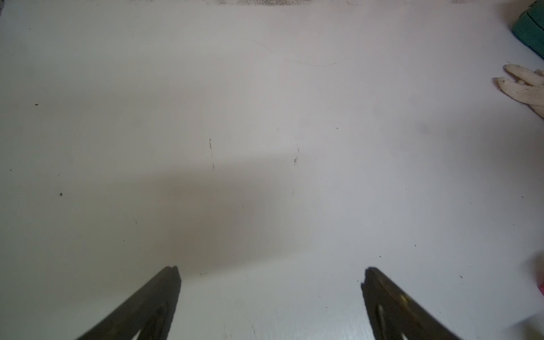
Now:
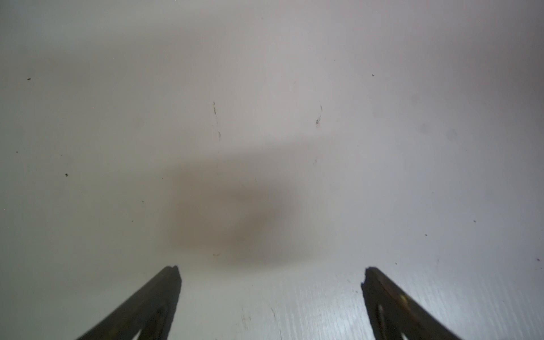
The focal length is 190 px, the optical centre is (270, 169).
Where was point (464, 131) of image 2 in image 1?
[404, 174]
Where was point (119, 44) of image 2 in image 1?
[129, 83]
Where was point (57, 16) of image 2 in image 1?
[74, 55]
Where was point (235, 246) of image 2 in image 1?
[220, 265]
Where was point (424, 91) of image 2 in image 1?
[375, 143]
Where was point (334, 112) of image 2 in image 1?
[308, 154]
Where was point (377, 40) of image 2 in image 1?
[340, 102]
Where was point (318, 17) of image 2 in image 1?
[296, 81]
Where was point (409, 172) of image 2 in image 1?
[366, 204]
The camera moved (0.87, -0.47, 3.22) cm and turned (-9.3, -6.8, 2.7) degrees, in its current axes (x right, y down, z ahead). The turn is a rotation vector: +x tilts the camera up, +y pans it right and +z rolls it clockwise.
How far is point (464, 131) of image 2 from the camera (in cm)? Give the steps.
Match in image 1: (404, 174)
Lens distortion: small
With the camera's turn undone = (404, 174) rotated by (9.3, 6.8, -2.7) degrees = (442, 134)
Disparity in x = 442 - 464 = -22 px
Pixels from centre = 442 - 270 = 172 px
Depth = (focal length · move right - pixels from centre · move ahead) / disparity = (190 · 0.87 - 172 · 3.22) / (-22) = (165.3 - 553.84) / (-22) = -388.54 / (-22) = 17.7 cm
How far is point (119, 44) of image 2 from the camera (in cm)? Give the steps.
Match in image 1: (129, 83)
Lens distortion: small, but non-square pixels can throw off triangulation
Depth ≈ 19.1 cm
